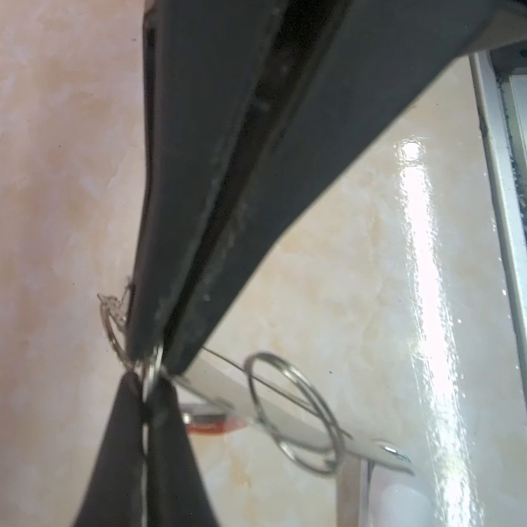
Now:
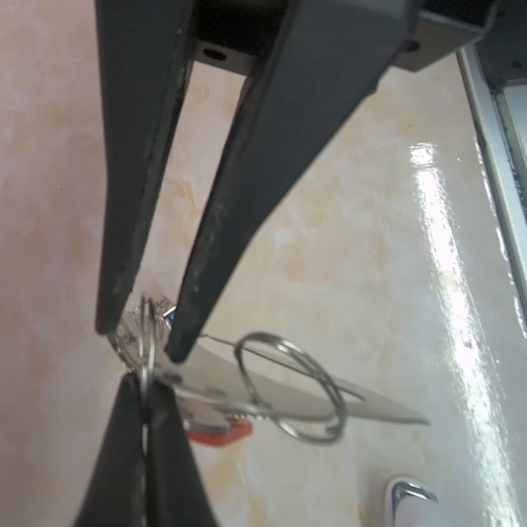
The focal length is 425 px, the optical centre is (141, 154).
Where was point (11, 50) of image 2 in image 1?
[15, 2]
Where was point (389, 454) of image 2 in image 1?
[368, 419]
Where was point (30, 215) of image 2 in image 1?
[27, 169]
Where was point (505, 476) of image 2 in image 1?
[477, 445]
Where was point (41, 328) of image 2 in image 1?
[33, 281]
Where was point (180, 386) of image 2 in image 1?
on the gripper
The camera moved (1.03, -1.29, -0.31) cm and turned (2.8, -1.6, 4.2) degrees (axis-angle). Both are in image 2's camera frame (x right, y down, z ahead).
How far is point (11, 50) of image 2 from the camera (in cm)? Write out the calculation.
Match in image 1: (15, 2)
Lens distortion: small, but non-square pixels can throw off triangulation
Depth ≈ 44.6 cm
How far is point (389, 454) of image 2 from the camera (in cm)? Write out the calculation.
Match in image 1: (368, 419)
Lens distortion: small, but non-square pixels can throw off triangulation
Depth ≈ 25.0 cm
